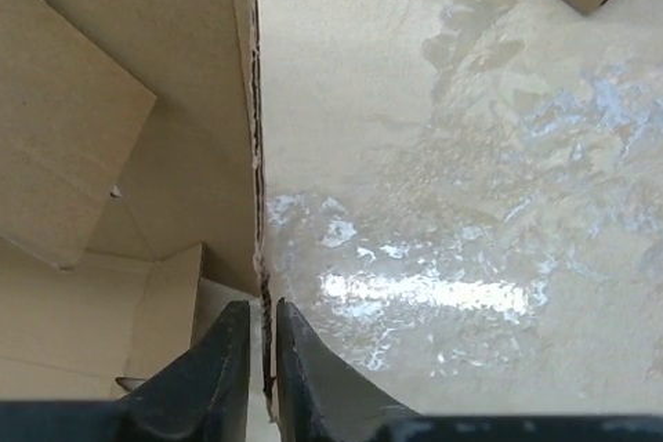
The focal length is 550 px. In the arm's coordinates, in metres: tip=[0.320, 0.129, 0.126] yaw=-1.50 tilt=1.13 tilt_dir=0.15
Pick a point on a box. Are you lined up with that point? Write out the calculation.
Box: at (37, 159)
Going straight down, the gripper lands at: (260, 312)
Error right in the image ≈ -0.043 m
Error up in the image ≈ 0.029 m
Image right, in the arm's axes = (cos(yaw), sin(yaw)) = (cos(-1.50), sin(-1.50)) = (0.071, -0.997)
Image up, in the arm's axes = (-sin(yaw), cos(yaw)) = (0.997, 0.071)
Move = error right · image right + error up · image up = -0.043 · (0.071, -0.997) + 0.029 · (0.997, 0.071) = (0.026, 0.045) m
Target = tip + move = (0.320, 0.129) + (0.026, 0.045) = (0.346, 0.174) m
Length of the move = √(0.026² + 0.045²) = 0.052 m
Lined up (within 0.02 m)? 0.052 ≥ 0.02, so no
